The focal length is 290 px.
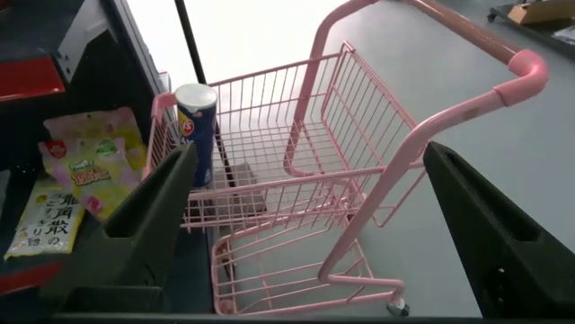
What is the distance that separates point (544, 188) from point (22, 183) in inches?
81.68

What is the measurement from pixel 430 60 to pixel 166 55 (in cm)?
204.6

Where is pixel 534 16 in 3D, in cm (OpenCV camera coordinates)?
(205.7, -120.4, 239.4)

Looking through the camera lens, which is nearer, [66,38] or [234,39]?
[66,38]

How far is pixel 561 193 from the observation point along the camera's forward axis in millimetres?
1407

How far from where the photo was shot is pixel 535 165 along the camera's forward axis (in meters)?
1.52

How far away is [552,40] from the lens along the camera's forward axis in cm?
222.9

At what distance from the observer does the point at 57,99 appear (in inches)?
25.56

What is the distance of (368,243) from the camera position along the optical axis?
1182mm

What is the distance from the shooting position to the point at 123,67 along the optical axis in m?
0.62

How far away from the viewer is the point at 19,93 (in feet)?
1.15

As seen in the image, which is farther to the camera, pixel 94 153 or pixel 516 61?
pixel 94 153

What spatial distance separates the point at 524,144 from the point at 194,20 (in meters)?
2.65

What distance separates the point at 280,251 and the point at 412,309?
0.51 m

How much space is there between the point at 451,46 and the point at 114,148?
2.73 metres

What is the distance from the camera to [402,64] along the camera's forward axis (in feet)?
7.39

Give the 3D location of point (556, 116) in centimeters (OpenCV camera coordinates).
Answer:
(166.4, -28.2, 177.5)

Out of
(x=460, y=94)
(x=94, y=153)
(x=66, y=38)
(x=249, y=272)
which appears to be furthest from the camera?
(x=460, y=94)

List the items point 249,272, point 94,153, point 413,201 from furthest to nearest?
point 413,201, point 249,272, point 94,153

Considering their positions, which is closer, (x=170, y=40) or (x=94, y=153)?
(x=94, y=153)

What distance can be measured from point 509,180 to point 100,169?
68.63 inches

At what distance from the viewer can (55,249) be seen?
617mm

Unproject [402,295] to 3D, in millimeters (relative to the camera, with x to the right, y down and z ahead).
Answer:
(428, 482, 1057)
